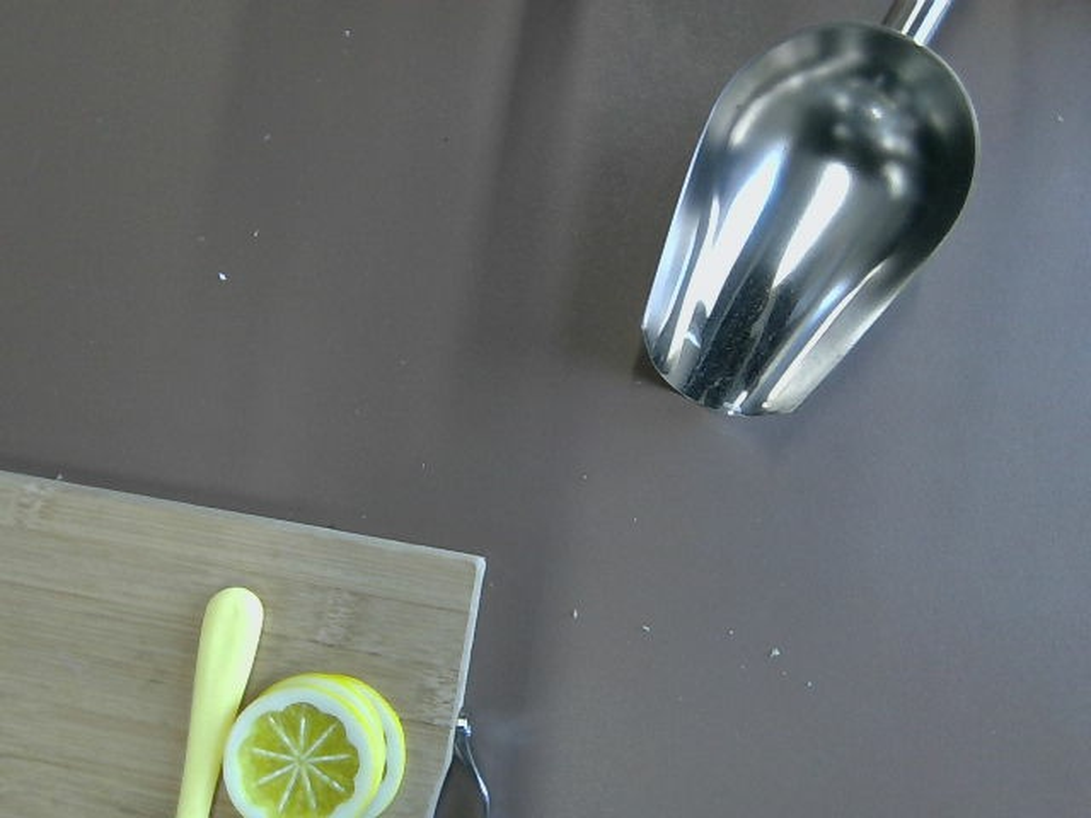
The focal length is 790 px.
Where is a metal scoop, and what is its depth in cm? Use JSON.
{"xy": [831, 169], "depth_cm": 30.0}
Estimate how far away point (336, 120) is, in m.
0.339
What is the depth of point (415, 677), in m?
0.305
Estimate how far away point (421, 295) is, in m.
0.331
